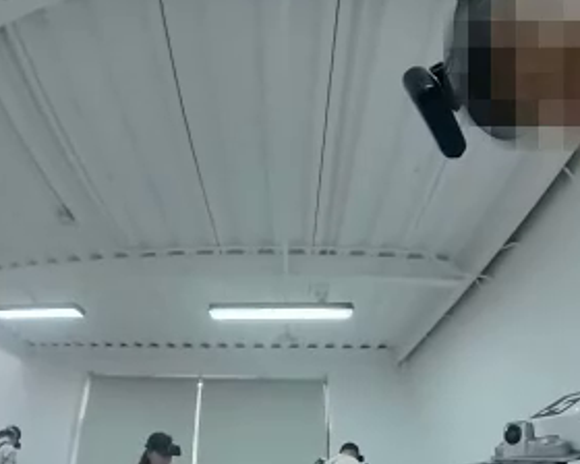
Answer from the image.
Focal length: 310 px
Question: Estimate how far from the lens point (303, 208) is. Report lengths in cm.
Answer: 214

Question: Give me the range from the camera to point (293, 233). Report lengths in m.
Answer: 2.32

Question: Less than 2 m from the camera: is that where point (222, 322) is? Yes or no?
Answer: No.

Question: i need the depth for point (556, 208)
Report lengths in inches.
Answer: 66

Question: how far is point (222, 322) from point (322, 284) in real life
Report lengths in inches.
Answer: 52

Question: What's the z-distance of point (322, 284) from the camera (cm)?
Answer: 281

